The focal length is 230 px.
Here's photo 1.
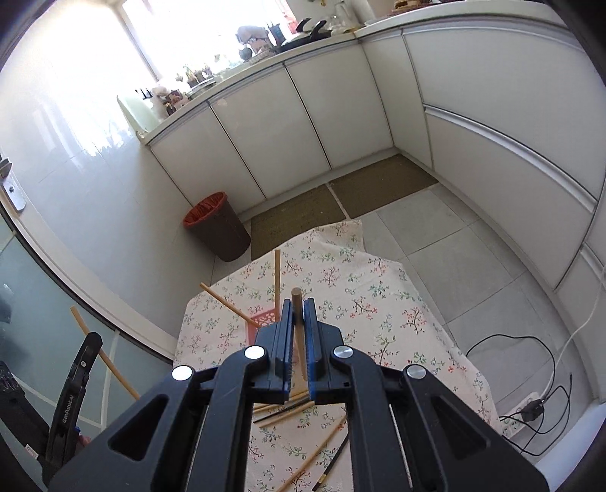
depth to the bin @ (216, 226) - 1045 millimeters
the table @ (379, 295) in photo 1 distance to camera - 442 millimeters
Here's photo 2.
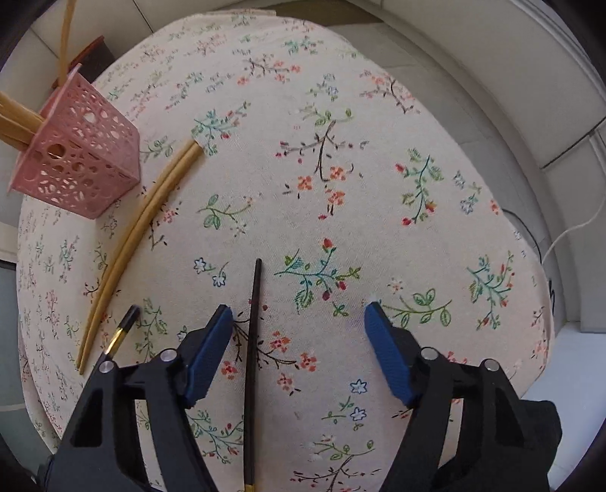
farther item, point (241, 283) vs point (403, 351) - point (241, 283)
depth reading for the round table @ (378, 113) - 138 millimeters
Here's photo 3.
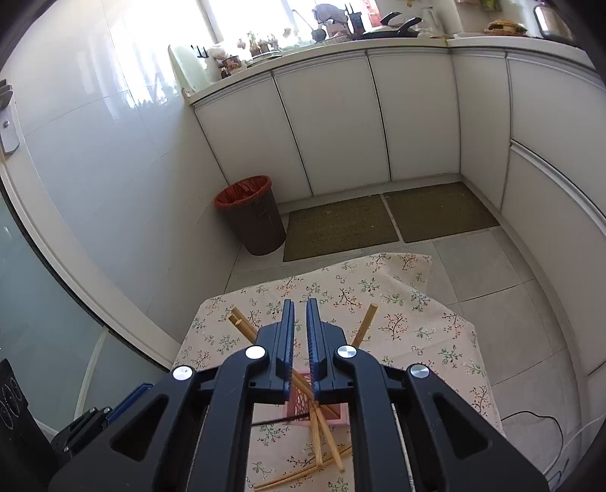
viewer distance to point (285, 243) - 1088 millimeters
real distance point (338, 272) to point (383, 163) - 763 millimeters
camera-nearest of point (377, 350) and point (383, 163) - point (377, 350)
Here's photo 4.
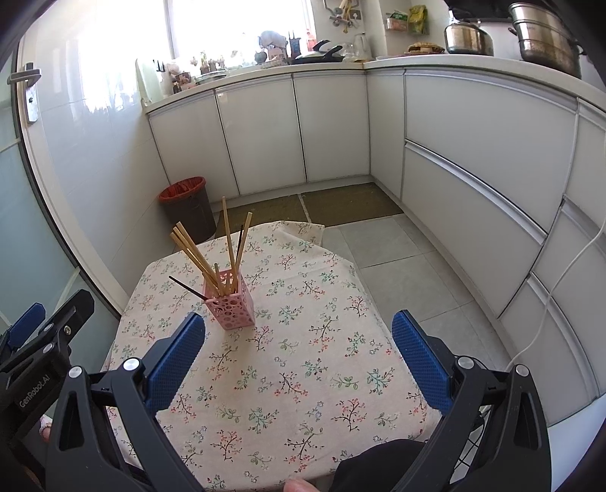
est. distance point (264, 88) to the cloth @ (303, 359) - 1184 millimeters
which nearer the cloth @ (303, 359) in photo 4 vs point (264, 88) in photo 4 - the cloth @ (303, 359) in photo 4
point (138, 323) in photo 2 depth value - 128 millimeters
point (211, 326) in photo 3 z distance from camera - 499 millimeters
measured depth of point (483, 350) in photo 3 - 463 millimeters
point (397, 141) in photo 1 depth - 1114 millimeters
